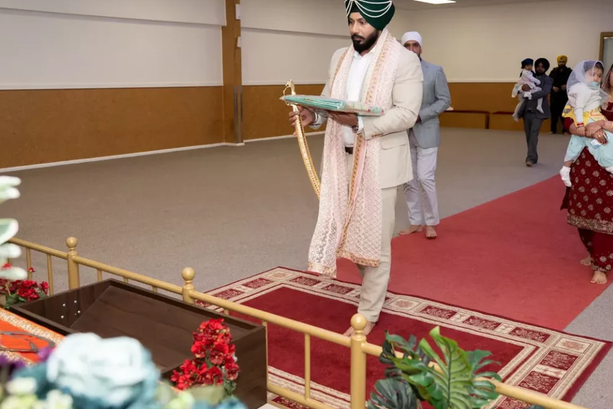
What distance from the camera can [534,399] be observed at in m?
1.51

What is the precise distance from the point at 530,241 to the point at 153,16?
7.31 metres

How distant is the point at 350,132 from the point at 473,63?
13.6 m

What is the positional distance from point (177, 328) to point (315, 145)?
9.73 meters

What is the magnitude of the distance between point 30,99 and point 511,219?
658cm

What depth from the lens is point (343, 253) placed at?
127 inches

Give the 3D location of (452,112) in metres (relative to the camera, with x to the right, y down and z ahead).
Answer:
(3.69, -2.33, 16.47)

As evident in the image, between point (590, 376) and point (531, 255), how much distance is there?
6.45ft

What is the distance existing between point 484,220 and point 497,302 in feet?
7.06

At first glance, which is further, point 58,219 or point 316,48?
point 316,48

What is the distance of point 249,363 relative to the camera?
1.96m

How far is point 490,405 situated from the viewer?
2.57 metres

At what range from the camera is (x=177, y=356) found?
7.14 feet

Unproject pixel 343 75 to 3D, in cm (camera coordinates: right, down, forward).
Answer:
(19, -64, 325)

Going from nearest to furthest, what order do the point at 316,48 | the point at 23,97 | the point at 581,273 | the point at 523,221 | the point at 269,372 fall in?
1. the point at 269,372
2. the point at 581,273
3. the point at 523,221
4. the point at 23,97
5. the point at 316,48

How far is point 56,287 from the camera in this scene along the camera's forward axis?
414 centimetres

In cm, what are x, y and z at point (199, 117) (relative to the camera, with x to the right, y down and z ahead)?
(-187, -152, 1145)

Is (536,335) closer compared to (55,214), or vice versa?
(536,335)

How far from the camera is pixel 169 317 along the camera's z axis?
2.30 metres

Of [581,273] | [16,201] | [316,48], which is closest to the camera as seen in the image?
[581,273]

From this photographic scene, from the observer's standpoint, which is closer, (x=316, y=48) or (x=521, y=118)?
(x=521, y=118)

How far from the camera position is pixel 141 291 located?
8.00ft

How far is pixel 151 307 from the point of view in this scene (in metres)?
2.37
